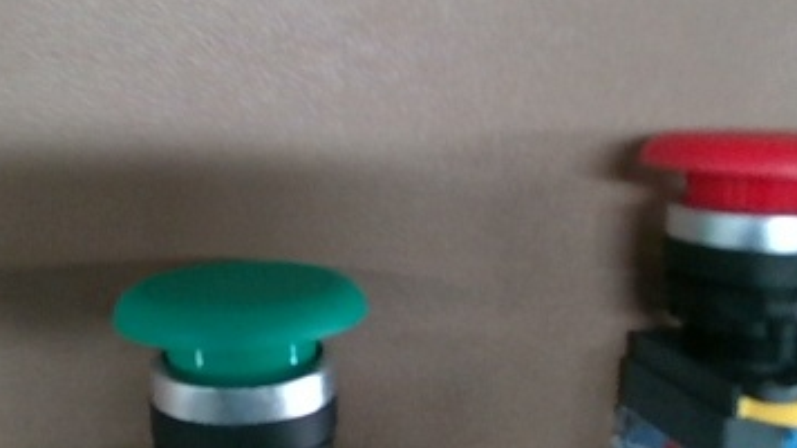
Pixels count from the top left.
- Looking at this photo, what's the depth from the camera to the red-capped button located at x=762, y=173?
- About 5.5 inches.
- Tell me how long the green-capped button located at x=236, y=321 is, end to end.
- I make the green-capped button located at x=236, y=321 about 1.5 inches.
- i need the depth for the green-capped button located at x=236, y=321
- 5.2 inches, roughly.
